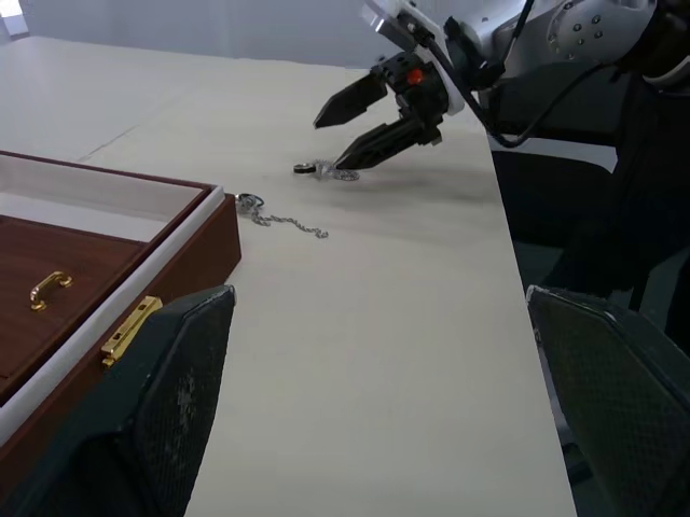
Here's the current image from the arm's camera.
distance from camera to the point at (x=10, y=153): 28.0 cm
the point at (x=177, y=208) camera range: 26.6 cm
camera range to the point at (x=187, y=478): 7.0 cm
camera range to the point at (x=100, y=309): 16.9 cm
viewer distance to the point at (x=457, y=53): 32.9 cm
